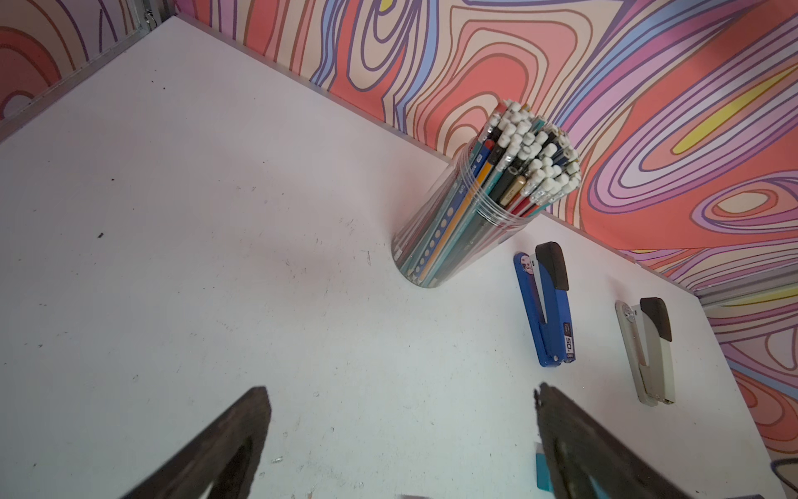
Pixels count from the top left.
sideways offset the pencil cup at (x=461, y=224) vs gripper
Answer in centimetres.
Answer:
right 5.3 cm
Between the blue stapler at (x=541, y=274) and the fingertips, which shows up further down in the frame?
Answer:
the fingertips
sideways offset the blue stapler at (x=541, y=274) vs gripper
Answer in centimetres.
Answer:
right 19.1 cm
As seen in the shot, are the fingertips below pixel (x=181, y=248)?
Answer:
yes
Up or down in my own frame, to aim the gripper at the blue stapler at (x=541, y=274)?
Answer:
down
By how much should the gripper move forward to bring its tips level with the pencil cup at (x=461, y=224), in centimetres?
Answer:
16.0 cm
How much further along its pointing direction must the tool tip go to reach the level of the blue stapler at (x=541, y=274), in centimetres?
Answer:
25.8 cm
